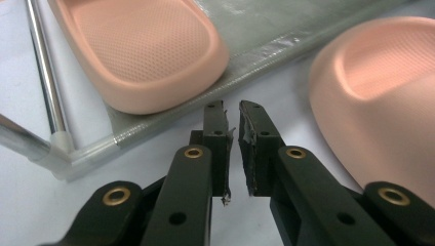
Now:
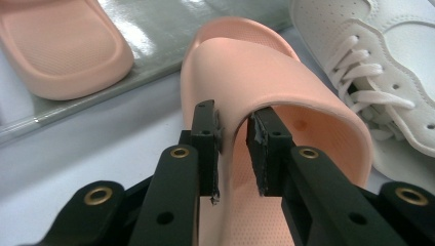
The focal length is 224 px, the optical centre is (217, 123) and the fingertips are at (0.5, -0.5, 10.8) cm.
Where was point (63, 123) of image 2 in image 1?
[145, 143]
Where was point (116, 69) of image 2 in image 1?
[211, 68]
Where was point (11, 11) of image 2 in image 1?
[82, 2]
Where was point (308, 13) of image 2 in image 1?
out of view
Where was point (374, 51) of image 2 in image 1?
out of view
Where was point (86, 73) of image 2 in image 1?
[177, 77]
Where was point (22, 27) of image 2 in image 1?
[94, 19]
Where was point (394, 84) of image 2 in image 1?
out of view
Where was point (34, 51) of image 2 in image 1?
[110, 50]
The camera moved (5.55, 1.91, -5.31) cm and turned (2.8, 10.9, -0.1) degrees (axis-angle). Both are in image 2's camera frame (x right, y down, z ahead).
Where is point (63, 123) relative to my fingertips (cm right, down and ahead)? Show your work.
Same point in image 1: (145, 143)
Lens distortion: small
With the camera's turn undone = (145, 143) rotated by (-2.8, -10.9, 0.1) degrees = (94, 156)
Disparity in y = 156 - 123 = 33 px
Pixels from centre = 156 - 123 = 33 px
Depth = (focal length * move down - pixels from centre * move ahead) / disparity = (224 * 1.91 - 33 * (-5.31)) / 33 = (427.84 - (-175.23)) / 33 = 603.07 / 33 = 18.3 cm
Right of the camera: about -12.8 cm
Down from the camera: about 0.0 cm
Offset = (right, down, depth) - fingertips = (-12.8, 0.0, 18.3) - (0.5, -0.5, 10.8) = (-13.3, 0.5, 7.5) cm
Between the fingers? no
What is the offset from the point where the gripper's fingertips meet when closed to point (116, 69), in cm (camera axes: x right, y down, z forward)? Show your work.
Same point in image 1: (211, 68)
Lens distortion: small
With the camera's turn undone = (211, 68) rotated by (-2.8, -10.9, 0.1) degrees = (168, 78)
Disparity in x = 168 - 116 = 52 px
Pixels from centre = 168 - 217 = -49 px
Depth = (focal length * move right - pixels from centre * move ahead) / disparity = (224 * 5.55 - (-49) * (-5.31)) / 52 = (1243.2 - 260.19) / 52 = 983.01 / 52 = 18.9 cm
Right of the camera = (x - centre x) * depth / focal length = (116 - 217) * 18.9 / 224 = -8.5 cm
Down from the camera = (y - centre y) * depth / focal length = (69 - 123) * 18.9 / 224 = -4.6 cm
Offset = (right, down, depth) - fingertips = (-8.5, -4.6, 18.9) - (0.5, -0.5, 10.8) = (-9.0, -4.1, 8.1) cm
Between the fingers? no
